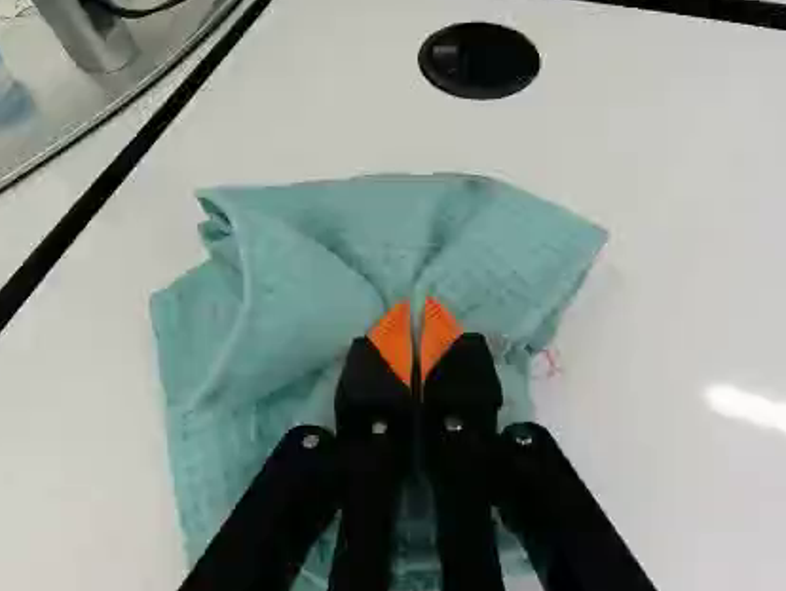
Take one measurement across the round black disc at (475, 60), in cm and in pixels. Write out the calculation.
Physical size ≈ 8.7 cm
Edge pixels: (418, 60), (540, 60)
Apparent size = 540 − 418 = 122 px
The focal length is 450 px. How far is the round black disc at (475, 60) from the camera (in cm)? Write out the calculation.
Depth = focal length × physical size ÷ apparent size = 450 × 8.7 ÷ 122 = 32.1 cm
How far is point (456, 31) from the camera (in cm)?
34.1
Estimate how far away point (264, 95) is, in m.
0.309
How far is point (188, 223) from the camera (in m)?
0.252
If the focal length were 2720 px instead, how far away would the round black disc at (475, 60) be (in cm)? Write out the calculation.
Depth = focal length × physical size ÷ apparent size = 2720 × 8.7 ÷ 122 = 194.0 cm
